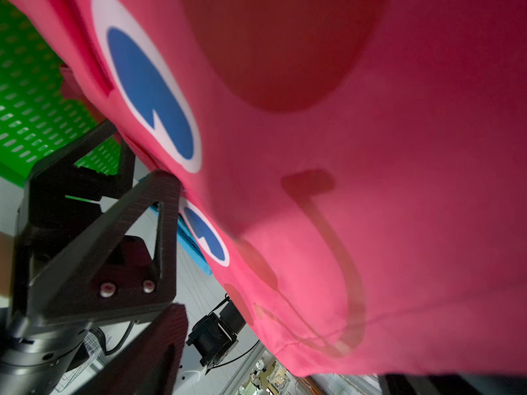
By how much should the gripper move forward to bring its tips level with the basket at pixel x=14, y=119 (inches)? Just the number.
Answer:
5.6
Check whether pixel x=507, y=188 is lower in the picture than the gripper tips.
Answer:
no
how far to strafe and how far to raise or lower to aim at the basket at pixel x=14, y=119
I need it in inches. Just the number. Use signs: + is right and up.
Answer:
(-9.2, 2.1)
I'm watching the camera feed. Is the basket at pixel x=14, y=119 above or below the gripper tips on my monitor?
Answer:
above
